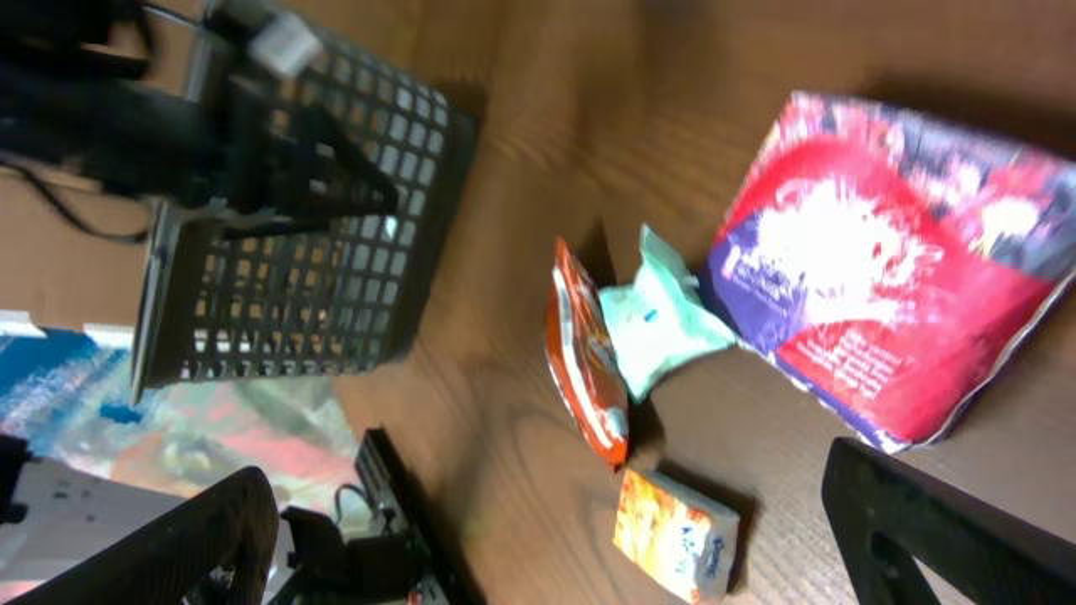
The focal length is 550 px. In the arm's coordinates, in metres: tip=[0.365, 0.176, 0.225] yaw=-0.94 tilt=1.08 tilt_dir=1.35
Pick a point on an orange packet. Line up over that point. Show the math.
Orange packet: pixel (580, 353)
Where the gripper would land: (950, 481)
Offset right in the image ≈ -0.201 m
Offset up in the image ≈ 0.084 m
Image right, in the arm's axes = (cos(yaw), sin(yaw)) = (cos(-0.94), sin(-0.94)) = (0.590, -0.808)
Image up, in the arm's axes = (-sin(yaw), cos(yaw)) = (0.808, 0.590)
Move = offset right × image right + offset up × image up = -0.201 × (0.590, -0.808) + 0.084 × (0.808, 0.590) = (-0.051, 0.212) m
Goal = tip + move = (0.365, 0.176) + (-0.051, 0.212) = (0.314, 0.388) m
Distance to move = √((-0.051)² + 0.212²) = 0.218 m
Lined up already (within 0.02 m)? 0.218 ≥ 0.02, so no
